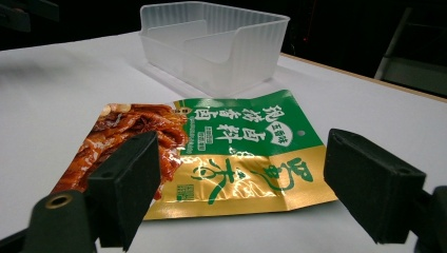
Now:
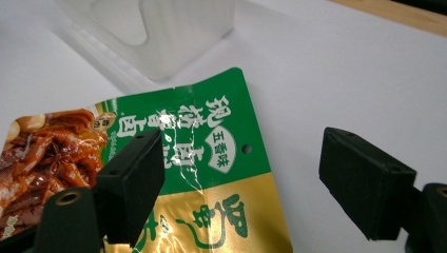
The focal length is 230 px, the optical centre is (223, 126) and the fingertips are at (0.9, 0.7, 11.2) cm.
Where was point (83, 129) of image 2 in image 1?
[166, 112]
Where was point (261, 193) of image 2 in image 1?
[319, 156]
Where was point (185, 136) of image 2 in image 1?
[249, 125]
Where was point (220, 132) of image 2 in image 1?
[278, 124]
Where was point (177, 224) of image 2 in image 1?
[252, 173]
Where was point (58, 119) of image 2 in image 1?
[141, 108]
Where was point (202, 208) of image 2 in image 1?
[269, 166]
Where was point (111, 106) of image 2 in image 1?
[187, 103]
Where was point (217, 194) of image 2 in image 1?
[281, 158]
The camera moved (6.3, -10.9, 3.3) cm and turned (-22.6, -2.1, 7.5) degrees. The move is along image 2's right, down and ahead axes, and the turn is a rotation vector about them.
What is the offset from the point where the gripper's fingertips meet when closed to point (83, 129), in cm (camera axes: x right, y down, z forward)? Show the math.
In image 1: (166, 112)
Lens distortion: small
Without the rotation = (166, 112) rotated by (22.6, 2.1, -7.5) degrees = (162, 23)
Disparity in y = 23 − 129 = -106 px
Pixels from centre = 23 − 126 = -103 px
Depth = (focal length × move down − pixels from centre × move ahead) ÷ disparity = (230 × (-10.9) − (-103) × 3.3) ÷ (-106) = (-2507 − (-339.9)) ÷ (-106) = -2167.1 ÷ (-106) = 20.4 cm
Right of the camera = (x − centre x) × depth ÷ focal length = (83 − 223) × 20.4 ÷ 230 = -12.4 cm
Down from the camera = (y − centre y) × depth ÷ focal length = (129 − 126) × 20.4 ÷ 230 = 0.3 cm
From the fingertips = (right, down, depth) − fingertips = (-12.4, 0.3, 20.4) − (0.9, 0.7, 11.2) = (-13.3, -0.4, 9.2) cm
Would the fingertips close on that exact spot? no
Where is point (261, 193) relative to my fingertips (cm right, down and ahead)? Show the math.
In image 1: (319, 156)
Lens distortion: small
Without the rotation = (319, 156) rotated by (22.6, 2.1, -7.5) degrees = (330, 49)
Disparity in y = 49 − 193 = -144 px
Pixels from centre = 49 − 126 = -77 px
Depth = (focal length × move down − pixels from centre × move ahead) ÷ disparity = (230 × (-10.9) − (-77) × 3.3) ÷ (-144) = (-2507 − (-254.1)) ÷ (-144) = -2252.9 ÷ (-144) = 15.6 cm
Right of the camera = (x − centre x) × depth ÷ focal length = (261 − 223) × 15.6 ÷ 230 = 2.6 cm
Down from the camera = (y − centre y) × depth ÷ focal length = (193 − 126) × 15.6 ÷ 230 = 4.5 cm
From the fingertips = (right, down, depth) − fingertips = (2.6, 4.5, 15.6) − (0.9, 0.7, 11.2) = (1.7, 3.8, 4.4) cm
Would the fingertips close on that exact spot? no
